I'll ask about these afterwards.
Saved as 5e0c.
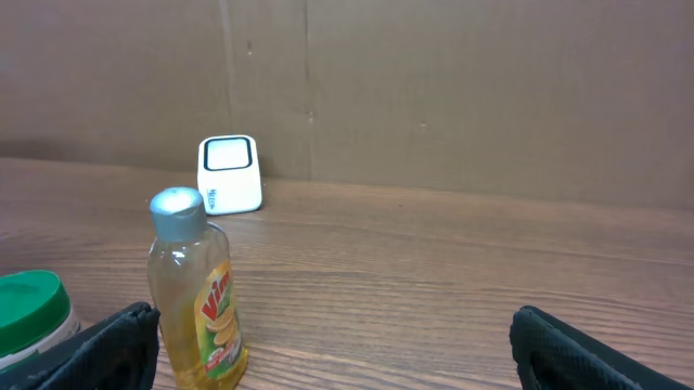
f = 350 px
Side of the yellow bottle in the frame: left.
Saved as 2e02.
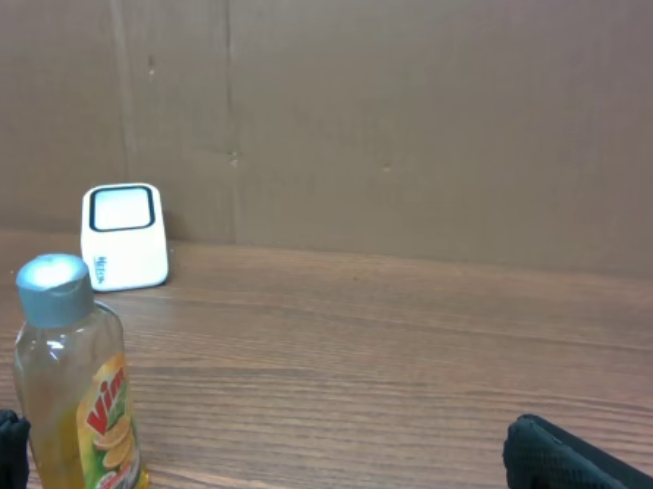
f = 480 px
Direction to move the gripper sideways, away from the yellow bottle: right.
